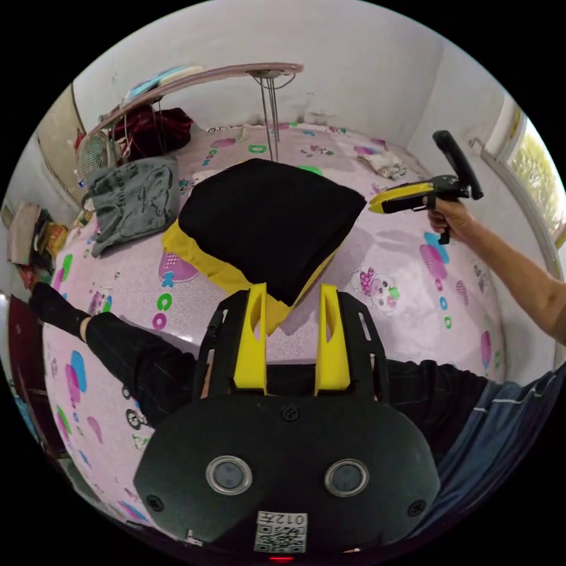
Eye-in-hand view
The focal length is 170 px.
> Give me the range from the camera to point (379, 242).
Around 487 mm
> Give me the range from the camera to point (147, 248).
Around 426 mm
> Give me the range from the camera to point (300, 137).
Around 735 mm
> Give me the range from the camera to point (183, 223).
Around 290 mm
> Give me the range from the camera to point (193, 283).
Around 400 mm
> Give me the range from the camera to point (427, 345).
Around 376 mm
